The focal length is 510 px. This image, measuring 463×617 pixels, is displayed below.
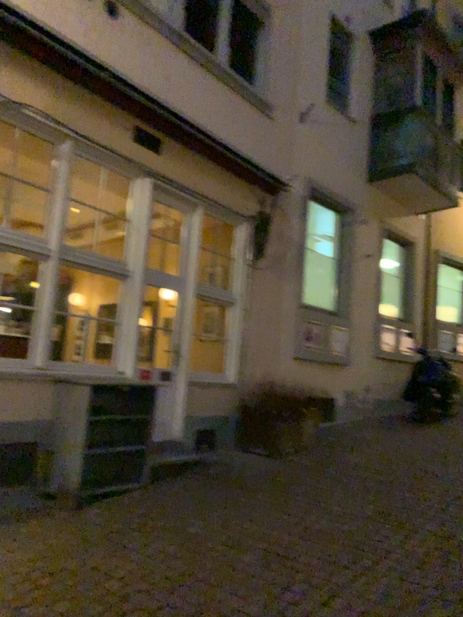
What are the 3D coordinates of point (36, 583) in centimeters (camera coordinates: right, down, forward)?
(-99, 144, 263)

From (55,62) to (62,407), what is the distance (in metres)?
2.74

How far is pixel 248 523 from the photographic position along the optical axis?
3.60m

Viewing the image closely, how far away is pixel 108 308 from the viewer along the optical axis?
15.6 feet

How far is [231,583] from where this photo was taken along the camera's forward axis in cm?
271

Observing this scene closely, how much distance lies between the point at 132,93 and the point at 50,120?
779 mm

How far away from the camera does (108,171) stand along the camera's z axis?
190 inches

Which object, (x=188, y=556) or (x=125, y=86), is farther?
(x=125, y=86)

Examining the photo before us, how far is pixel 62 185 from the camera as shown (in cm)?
439

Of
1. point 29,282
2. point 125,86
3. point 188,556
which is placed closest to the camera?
point 188,556

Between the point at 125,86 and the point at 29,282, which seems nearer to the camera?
the point at 29,282

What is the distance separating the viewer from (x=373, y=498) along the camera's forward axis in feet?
13.6

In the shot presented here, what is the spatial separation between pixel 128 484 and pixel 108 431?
1.59ft

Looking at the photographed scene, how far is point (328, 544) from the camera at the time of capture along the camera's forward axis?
3.28m

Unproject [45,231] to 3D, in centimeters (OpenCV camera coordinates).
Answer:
(-153, -59, 427)

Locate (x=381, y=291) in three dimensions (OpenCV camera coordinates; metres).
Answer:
(1.22, -0.08, 4.18)

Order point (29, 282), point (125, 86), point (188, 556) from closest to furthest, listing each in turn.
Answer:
point (188, 556) → point (29, 282) → point (125, 86)

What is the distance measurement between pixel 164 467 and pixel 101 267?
1923mm

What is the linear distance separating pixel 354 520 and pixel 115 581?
1797mm

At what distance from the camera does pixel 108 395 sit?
177 inches

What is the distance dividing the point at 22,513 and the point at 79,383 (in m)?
1.01

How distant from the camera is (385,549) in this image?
3.24 metres
